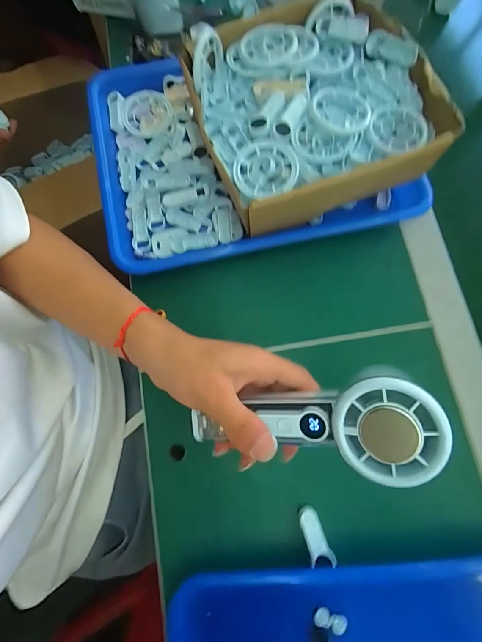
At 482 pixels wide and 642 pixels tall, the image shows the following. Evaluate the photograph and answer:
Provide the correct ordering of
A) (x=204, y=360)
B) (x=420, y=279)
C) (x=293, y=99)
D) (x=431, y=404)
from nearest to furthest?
(x=431, y=404), (x=204, y=360), (x=293, y=99), (x=420, y=279)

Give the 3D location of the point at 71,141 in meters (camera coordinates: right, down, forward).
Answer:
(-0.413, -0.439, 0.764)

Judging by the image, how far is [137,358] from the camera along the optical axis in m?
0.254

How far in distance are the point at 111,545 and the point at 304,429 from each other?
314mm

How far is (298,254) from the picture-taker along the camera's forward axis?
38.0 cm

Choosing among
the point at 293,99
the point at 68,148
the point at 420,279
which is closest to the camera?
the point at 293,99

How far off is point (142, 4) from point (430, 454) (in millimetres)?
517

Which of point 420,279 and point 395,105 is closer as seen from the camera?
point 395,105

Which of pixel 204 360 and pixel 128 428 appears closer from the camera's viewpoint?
pixel 204 360

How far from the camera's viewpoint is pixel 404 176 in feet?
1.011

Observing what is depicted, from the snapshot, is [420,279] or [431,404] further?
[420,279]

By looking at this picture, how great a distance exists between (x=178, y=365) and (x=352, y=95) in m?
0.294

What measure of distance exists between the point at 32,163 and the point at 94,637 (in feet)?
3.625

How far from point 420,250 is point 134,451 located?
0.375m

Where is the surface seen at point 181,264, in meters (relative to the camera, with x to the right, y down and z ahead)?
(-0.059, -0.057, 0.326)

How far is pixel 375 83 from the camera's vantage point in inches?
12.64

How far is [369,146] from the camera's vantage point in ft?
0.994

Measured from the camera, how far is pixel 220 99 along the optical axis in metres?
0.316

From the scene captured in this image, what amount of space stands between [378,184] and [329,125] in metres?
0.069

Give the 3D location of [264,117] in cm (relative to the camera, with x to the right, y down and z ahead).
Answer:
(2.1, -18.7, 29.6)

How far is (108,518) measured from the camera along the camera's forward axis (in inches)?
14.46

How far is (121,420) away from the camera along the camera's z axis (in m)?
0.378

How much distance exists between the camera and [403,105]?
31.3 centimetres
